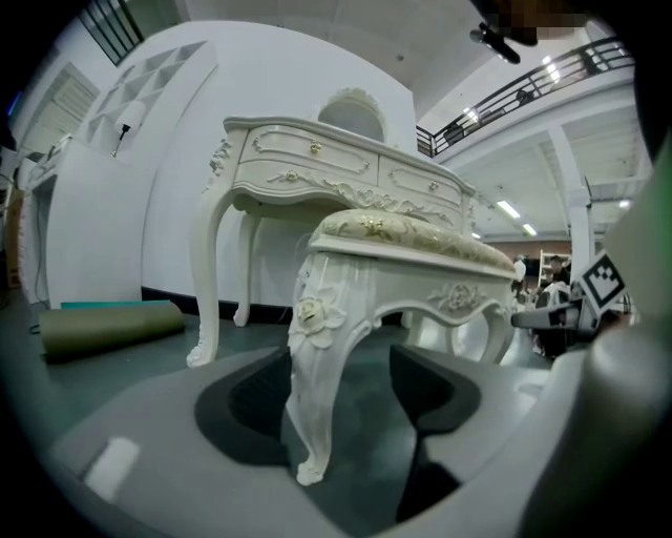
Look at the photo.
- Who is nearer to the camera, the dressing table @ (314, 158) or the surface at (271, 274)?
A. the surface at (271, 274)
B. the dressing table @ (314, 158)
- B
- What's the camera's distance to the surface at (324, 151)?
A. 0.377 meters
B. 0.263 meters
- A
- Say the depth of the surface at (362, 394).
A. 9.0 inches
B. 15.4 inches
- B
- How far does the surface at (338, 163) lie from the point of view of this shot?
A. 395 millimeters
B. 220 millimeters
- A
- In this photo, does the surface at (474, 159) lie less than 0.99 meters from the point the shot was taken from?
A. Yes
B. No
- B
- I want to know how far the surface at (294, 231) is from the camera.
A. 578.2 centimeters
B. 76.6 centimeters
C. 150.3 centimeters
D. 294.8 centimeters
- B
